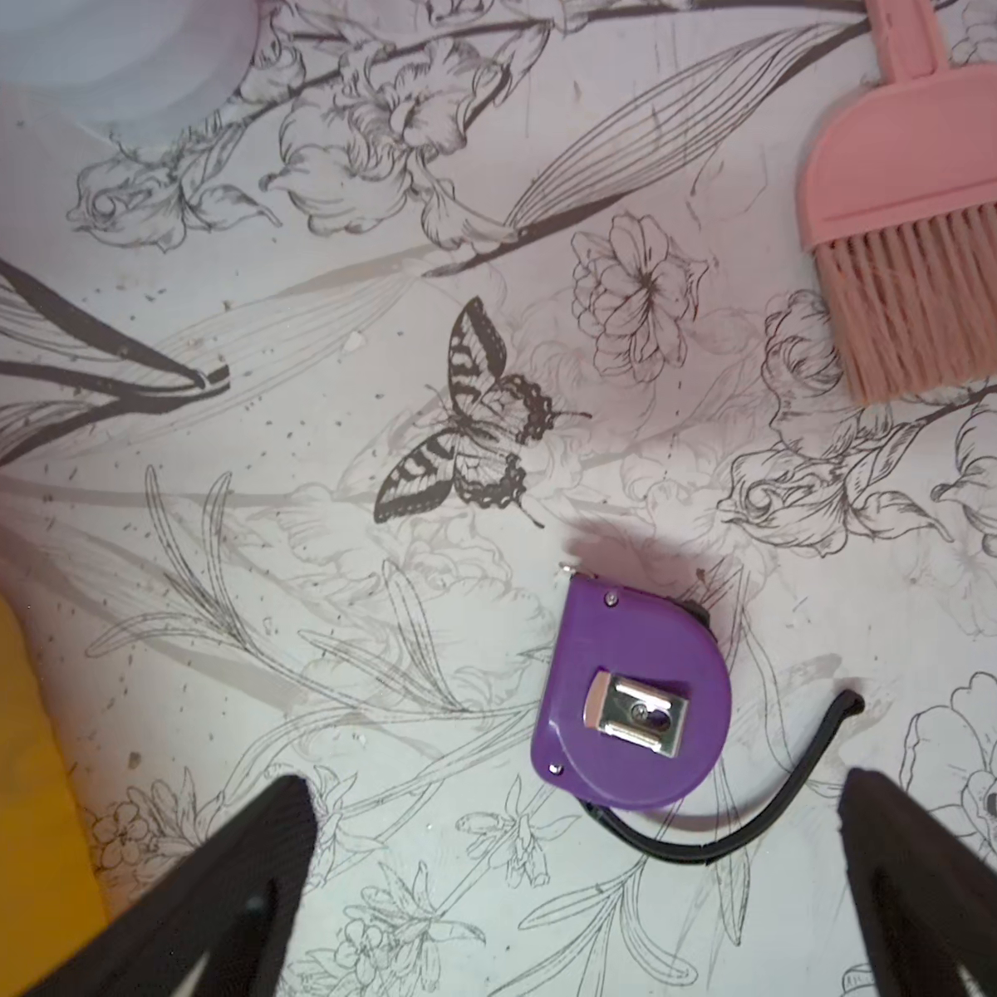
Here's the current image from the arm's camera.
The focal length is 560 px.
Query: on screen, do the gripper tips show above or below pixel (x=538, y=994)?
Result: above
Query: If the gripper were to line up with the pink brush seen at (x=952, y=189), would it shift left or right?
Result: right
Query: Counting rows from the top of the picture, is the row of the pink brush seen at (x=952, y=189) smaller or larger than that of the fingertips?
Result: smaller
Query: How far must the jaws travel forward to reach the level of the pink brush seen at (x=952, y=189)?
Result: 0.187 m
